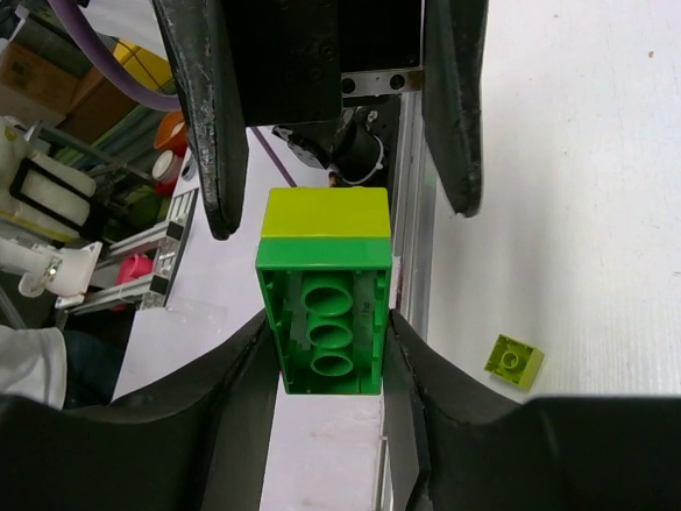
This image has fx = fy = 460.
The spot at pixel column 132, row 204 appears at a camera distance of 358.7 cm.
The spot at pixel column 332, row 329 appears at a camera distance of 13.1 cm.
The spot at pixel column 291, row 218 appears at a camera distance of 11.5 cm.
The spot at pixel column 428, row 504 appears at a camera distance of 6.9 cm.
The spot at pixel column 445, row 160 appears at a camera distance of 13.0 cm.
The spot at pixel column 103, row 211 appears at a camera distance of 285.3 cm.
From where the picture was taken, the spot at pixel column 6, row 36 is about 369.6 cm away.
